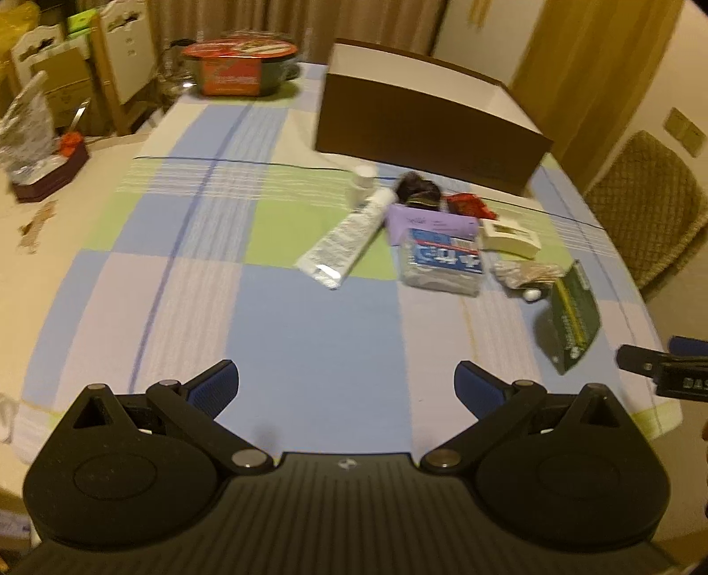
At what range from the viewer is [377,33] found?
1.233 metres

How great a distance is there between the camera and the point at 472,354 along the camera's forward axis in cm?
28.7

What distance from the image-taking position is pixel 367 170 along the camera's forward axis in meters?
0.348

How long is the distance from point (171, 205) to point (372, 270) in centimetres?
23.4

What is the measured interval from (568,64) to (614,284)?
689 mm

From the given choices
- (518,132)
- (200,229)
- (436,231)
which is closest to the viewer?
(200,229)

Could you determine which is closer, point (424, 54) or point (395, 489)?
point (395, 489)

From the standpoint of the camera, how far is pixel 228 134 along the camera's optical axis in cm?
42.2

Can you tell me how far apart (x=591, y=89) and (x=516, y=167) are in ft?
2.242

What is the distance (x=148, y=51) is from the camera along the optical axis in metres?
0.842

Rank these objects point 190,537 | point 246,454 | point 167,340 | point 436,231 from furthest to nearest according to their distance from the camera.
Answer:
point 436,231
point 167,340
point 246,454
point 190,537

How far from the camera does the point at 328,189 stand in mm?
386

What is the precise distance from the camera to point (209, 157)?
384 millimetres

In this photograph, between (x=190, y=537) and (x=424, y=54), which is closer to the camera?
(x=190, y=537)

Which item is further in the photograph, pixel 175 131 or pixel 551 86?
pixel 551 86

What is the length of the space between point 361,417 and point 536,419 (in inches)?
6.76

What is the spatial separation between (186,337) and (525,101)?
0.995m

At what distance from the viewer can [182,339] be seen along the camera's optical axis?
23.9 cm

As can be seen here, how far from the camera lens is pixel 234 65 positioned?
0.427 metres

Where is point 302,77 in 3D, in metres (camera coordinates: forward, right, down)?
(0.597, -0.108, -0.448)

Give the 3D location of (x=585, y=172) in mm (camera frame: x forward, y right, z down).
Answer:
(941, 849, -415)

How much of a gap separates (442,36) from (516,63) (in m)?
0.707

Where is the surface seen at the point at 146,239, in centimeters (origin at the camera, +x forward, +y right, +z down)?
(28.8, -21.1, -4.8)
